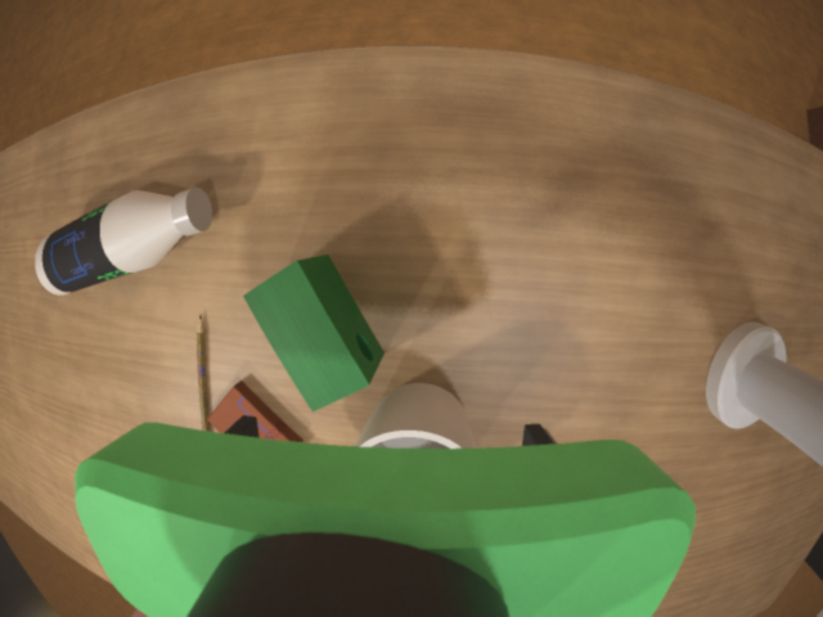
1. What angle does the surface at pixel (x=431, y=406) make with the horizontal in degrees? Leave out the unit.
87
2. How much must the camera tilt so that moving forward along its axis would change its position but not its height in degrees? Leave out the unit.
78
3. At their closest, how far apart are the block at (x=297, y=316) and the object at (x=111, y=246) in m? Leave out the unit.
0.06
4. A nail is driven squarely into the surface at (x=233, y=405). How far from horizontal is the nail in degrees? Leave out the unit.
90
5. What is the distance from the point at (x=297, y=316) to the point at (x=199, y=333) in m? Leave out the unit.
0.12
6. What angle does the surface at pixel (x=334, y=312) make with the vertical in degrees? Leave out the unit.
1
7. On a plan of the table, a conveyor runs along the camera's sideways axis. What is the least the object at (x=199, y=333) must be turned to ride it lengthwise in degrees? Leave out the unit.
82
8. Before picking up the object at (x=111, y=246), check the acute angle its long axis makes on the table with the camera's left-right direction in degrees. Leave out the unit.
9
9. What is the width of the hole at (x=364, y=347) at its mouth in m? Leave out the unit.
0.02
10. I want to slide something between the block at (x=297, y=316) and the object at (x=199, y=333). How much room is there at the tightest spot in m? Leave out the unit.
0.07
